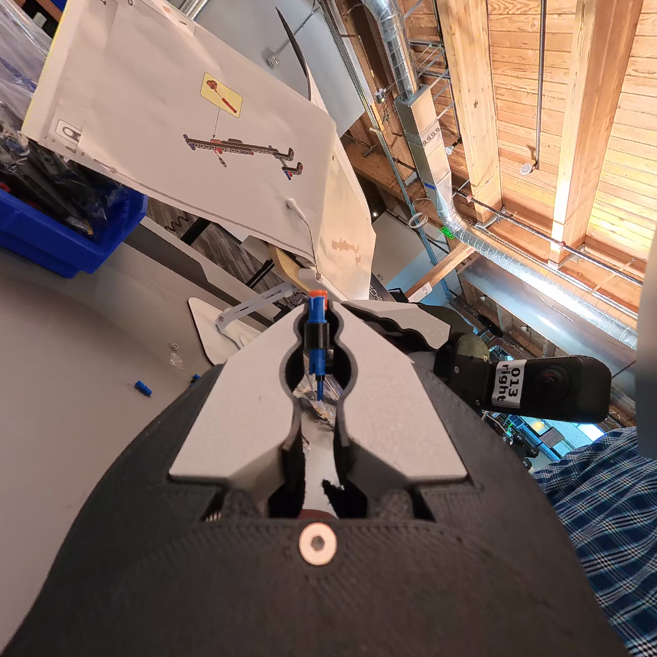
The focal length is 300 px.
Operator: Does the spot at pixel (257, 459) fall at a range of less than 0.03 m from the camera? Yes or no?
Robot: No.
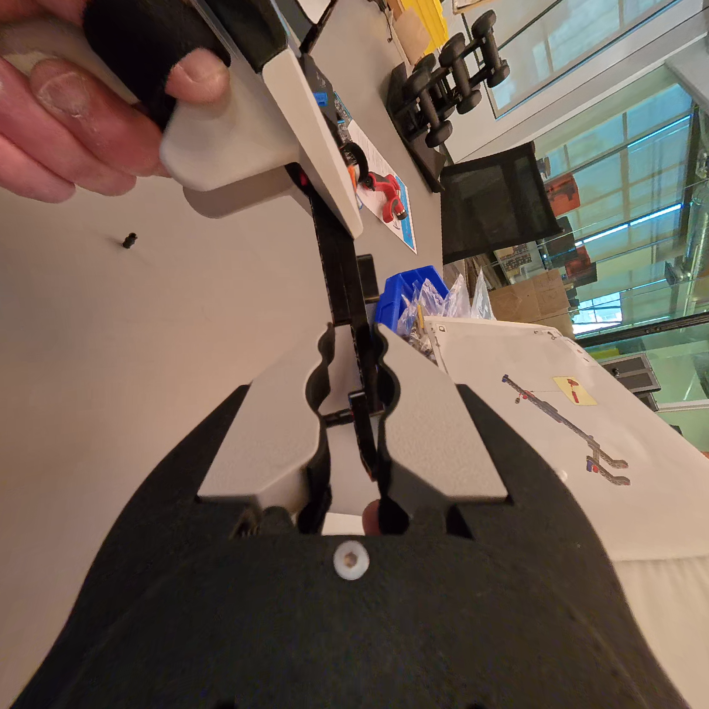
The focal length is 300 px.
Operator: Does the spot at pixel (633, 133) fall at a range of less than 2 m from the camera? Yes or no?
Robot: No.
